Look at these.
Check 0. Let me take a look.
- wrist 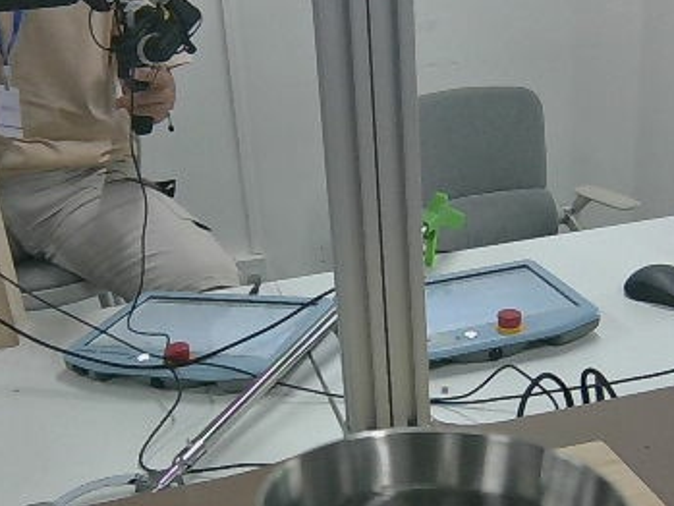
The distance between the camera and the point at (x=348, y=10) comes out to 57.8 centimetres.
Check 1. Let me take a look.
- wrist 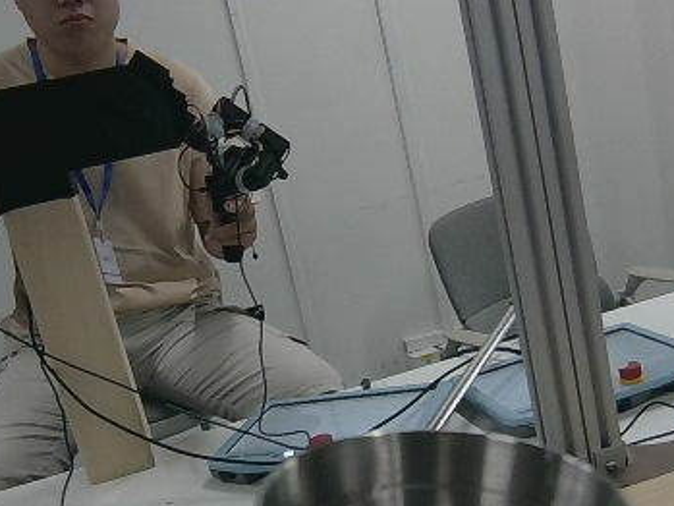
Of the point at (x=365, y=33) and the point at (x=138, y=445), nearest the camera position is the point at (x=138, y=445).
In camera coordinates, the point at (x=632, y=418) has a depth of 105.4 centimetres.
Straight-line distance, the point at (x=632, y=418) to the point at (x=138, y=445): 66.7 centimetres.
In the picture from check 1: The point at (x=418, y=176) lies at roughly 272.9 centimetres from the camera.
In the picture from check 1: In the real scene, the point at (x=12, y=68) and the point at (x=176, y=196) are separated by 38.1 centimetres, point to point.
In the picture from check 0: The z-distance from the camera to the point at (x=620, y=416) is 71.3 centimetres.
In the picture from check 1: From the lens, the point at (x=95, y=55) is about 164.4 centimetres away.
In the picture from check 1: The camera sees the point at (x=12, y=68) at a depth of 172.0 centimetres.
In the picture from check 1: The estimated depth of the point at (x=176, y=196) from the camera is 172.1 centimetres.
